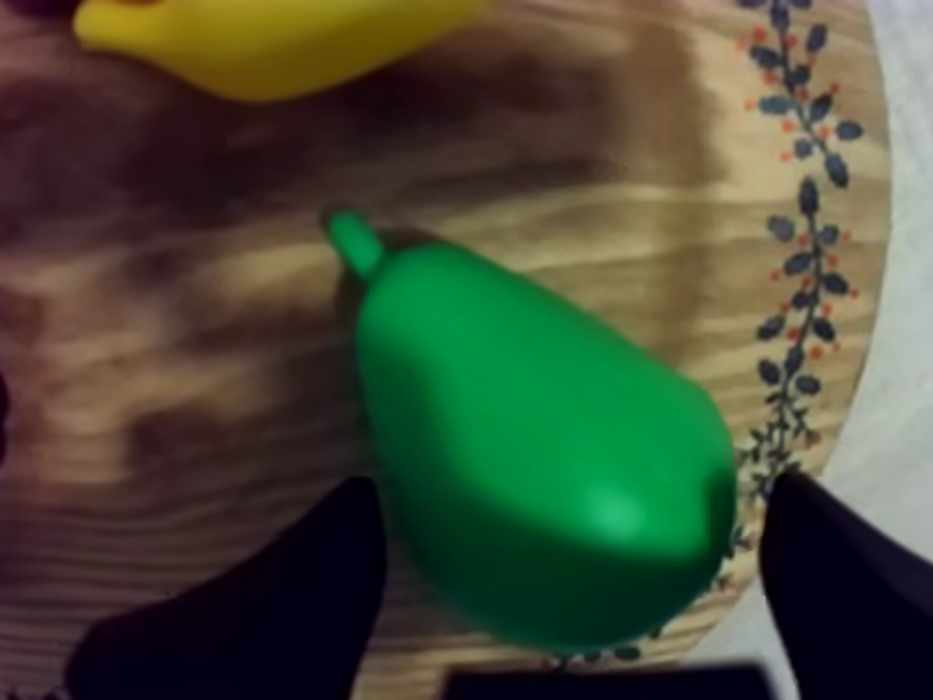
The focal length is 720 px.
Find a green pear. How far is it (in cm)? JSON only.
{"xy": [546, 466], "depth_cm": 11.1}
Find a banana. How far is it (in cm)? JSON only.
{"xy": [267, 38], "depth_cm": 10.8}
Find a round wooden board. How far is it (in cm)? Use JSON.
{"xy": [153, 373], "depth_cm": 14.5}
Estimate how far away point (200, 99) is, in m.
0.134
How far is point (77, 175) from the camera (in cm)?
13.0
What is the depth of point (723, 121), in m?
0.158
